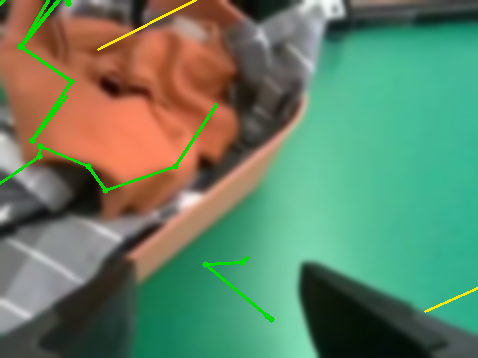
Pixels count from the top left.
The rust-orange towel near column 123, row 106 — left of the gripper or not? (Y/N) Y
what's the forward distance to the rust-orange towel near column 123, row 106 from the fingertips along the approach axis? Approximately 12.8 centimeters
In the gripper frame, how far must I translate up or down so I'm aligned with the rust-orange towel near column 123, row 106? 3.6 centimeters up
